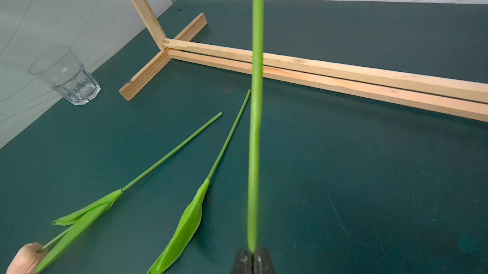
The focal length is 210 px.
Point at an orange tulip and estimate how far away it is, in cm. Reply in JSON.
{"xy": [26, 261], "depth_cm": 25.1}
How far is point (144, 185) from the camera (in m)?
0.305
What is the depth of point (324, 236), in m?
0.215
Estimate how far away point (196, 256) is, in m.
0.233
